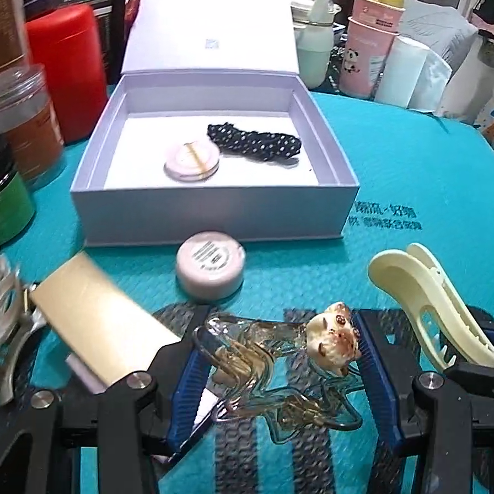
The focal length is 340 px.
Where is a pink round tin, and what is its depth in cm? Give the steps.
Position in the image: (210, 266)
Edges: (175, 267), (244, 267)
Span in pixels = 244 - 175 = 69 px
Physical span: about 4.8 cm
Distance = focal length * physical span / span in pixels = 340 * 4.8 / 69 = 23.7 cm
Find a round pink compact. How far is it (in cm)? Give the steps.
Position in the image: (192, 161)
Edges: (163, 169), (219, 153)
Span in pixels = sqrt((219 - 163)^2 + (169 - 153)^2) = 58 px
Physical span: about 5.7 cm
Distance = focal length * physical span / span in pixels = 340 * 5.7 / 58 = 33.4 cm
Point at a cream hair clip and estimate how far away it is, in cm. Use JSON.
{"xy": [415, 296], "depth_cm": 12.8}
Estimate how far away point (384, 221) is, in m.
0.319
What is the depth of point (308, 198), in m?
0.255
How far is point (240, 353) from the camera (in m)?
0.090
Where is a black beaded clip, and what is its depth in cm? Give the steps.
Position in the image: (256, 141)
Edges: (207, 135), (299, 152)
Span in pixels = sqrt((299 - 207)^2 + (152 - 135)^2) = 94 px
Physical span: about 9.9 cm
Distance = focal length * physical span / span in pixels = 340 * 9.9 / 94 = 35.8 cm
